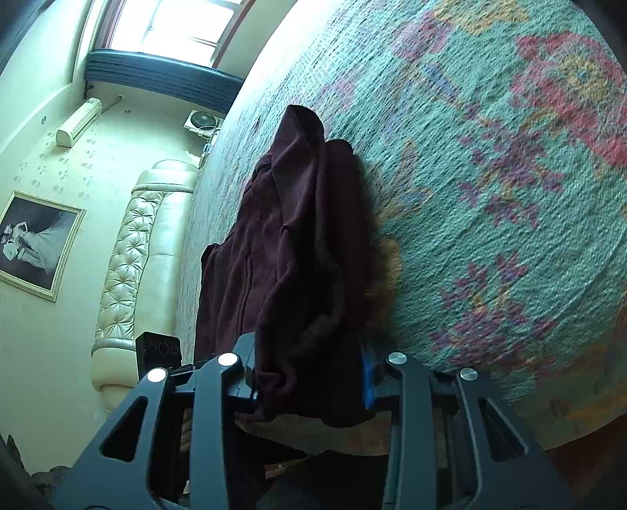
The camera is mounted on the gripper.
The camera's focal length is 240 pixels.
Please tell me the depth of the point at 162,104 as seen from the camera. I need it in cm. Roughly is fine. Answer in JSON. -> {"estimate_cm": 240}
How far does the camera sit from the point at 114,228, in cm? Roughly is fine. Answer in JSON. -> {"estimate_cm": 161}
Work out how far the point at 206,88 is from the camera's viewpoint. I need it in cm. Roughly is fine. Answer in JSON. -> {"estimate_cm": 235}
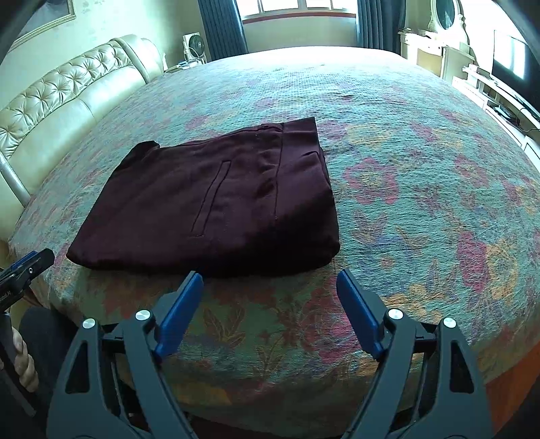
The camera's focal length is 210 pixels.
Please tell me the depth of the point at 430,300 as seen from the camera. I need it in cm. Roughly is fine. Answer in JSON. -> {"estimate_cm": 15}
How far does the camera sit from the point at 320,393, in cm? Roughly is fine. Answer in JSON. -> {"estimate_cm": 12}
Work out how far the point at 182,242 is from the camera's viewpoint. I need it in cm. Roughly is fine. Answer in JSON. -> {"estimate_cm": 18}
